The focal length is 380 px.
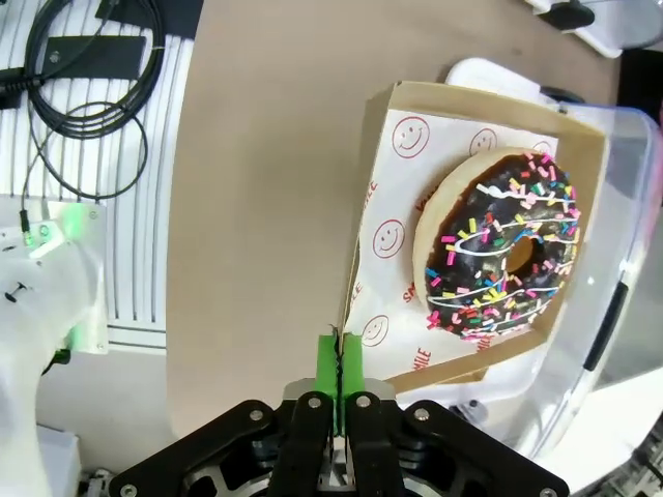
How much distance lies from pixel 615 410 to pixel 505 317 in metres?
1.14

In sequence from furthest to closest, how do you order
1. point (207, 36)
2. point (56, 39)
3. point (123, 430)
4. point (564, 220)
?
1. point (123, 430)
2. point (56, 39)
3. point (207, 36)
4. point (564, 220)

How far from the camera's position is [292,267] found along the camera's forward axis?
397 millimetres

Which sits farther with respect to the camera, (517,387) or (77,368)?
(77,368)

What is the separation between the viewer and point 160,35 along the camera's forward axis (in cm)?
38.3

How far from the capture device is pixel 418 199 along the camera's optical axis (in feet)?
0.51

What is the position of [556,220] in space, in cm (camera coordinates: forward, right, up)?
(14.5, 9.9, 1.6)

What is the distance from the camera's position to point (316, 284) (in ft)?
1.35

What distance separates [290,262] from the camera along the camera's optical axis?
393mm

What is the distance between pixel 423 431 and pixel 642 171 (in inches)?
13.24

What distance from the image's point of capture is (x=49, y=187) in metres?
0.41

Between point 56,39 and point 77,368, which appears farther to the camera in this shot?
point 77,368

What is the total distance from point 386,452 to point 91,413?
1.84 meters

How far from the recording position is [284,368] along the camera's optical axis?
0.44 meters

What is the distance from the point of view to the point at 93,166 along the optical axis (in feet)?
1.40

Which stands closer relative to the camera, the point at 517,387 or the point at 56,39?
the point at 56,39

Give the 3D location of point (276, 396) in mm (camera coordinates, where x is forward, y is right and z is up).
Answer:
(449, -71, -176)

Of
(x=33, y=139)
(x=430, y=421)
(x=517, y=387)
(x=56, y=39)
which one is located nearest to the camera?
(x=430, y=421)

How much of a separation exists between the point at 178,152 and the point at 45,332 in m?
0.24

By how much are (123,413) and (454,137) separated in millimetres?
1778

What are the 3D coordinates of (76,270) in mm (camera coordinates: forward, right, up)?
(419, -341, -19)

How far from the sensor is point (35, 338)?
296 millimetres

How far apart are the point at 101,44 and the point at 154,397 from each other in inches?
57.27
